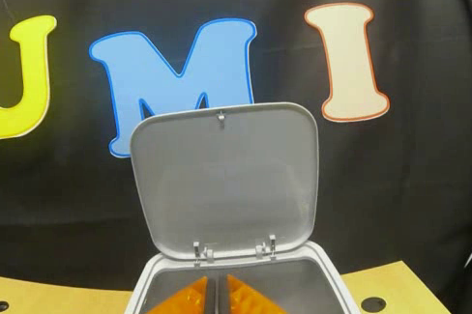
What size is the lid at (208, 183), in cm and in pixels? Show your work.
Physical size ≈ 19.1 cm
Edges: (138, 190), (317, 173)
Size in the image = √((317 - 138)² + (190 - 173)²) = 180 px
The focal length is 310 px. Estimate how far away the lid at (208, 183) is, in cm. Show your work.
Distance from the camera = focal length × physical size / size in the image = 310 × 19.1 / 180 = 32.9 cm
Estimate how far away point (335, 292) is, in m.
0.243
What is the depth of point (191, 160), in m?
0.307
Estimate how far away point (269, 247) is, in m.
0.334
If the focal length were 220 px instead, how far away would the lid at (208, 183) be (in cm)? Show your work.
Distance from the camera = focal length × physical size / size in the image = 220 × 19.1 / 180 = 23.3 cm
